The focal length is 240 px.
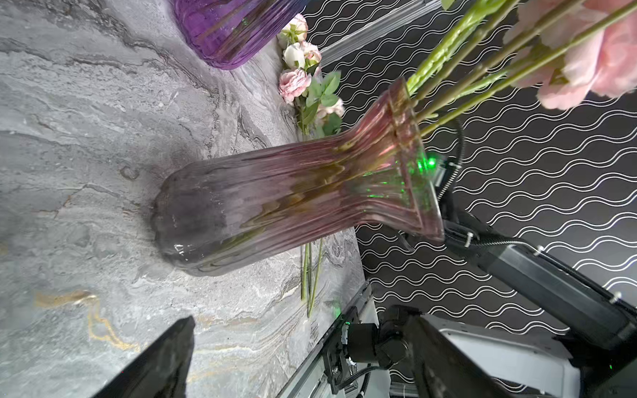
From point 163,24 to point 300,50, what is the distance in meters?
0.290

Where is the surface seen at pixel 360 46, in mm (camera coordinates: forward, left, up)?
(812, -140, 485)

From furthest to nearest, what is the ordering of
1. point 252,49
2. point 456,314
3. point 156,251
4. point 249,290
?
1. point 456,314
2. point 252,49
3. point 249,290
4. point 156,251

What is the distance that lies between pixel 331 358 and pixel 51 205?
410 millimetres

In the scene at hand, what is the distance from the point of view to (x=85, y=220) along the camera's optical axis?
156mm

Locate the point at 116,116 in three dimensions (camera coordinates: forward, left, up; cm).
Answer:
(18.6, 16.7, 6.3)

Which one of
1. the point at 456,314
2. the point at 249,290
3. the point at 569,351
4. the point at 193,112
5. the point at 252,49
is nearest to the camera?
the point at 193,112

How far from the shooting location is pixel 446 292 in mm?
671

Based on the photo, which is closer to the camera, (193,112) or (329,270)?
(193,112)

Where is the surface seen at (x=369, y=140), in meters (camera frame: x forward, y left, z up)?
(0.134, -0.028, 0.031)

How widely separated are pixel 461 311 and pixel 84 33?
0.829 meters

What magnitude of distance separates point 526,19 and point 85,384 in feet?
1.093

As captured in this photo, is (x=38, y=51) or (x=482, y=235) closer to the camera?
(x=38, y=51)

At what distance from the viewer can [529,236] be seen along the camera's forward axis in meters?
0.609

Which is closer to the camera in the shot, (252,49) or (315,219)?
(315,219)

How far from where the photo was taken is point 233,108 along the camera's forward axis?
327mm

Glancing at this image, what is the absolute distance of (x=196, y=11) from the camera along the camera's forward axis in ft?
0.856

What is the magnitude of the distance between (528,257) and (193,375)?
0.435 m

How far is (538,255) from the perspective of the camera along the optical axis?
36.2 cm

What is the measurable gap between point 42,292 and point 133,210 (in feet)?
0.226

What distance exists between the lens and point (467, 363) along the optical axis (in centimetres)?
7.2

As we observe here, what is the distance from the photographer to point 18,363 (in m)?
0.120

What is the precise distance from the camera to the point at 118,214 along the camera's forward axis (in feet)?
0.575
